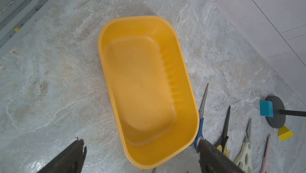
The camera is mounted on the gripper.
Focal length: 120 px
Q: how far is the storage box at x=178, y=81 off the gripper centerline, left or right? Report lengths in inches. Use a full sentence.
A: To be in line with the storage box at x=178, y=81, the fingertips should slide 3 inches right.
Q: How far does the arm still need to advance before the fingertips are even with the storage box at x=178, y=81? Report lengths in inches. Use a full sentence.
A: The along-axis distance from the fingertips to the storage box at x=178, y=81 works out to 7 inches.
